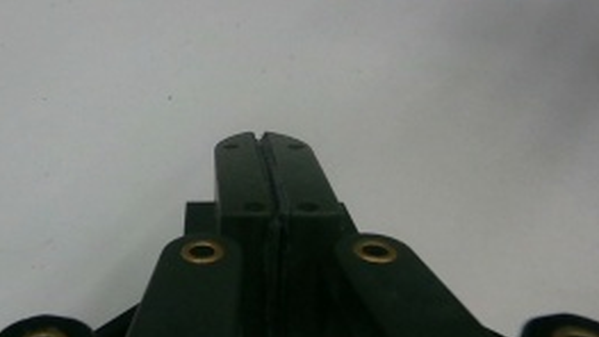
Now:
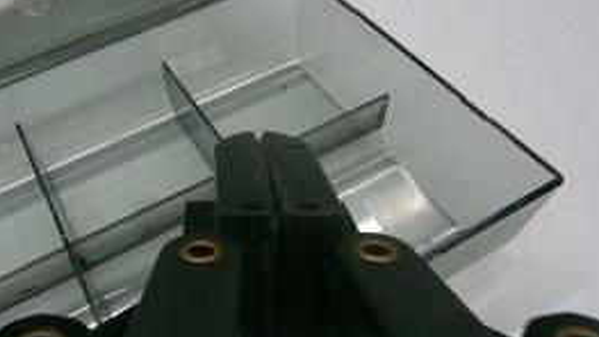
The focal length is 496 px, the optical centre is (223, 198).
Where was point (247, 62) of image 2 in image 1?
out of view
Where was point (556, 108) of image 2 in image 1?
out of view
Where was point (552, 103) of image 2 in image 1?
out of view
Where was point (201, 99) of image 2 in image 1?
out of view
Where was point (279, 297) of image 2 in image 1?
on the gripper
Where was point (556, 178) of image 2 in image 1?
out of view
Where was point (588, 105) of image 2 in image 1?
out of view
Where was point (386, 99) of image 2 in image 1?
out of view
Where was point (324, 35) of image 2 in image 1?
out of view
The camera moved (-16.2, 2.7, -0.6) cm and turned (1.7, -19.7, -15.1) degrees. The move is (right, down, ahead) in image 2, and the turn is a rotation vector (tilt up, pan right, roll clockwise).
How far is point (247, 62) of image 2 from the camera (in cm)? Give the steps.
Same point in image 1: out of view, so can't triangulate
Depth ~ 21.5 cm
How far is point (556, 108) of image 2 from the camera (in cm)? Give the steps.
Same point in image 1: out of view, so can't triangulate
Depth ~ 19.8 cm
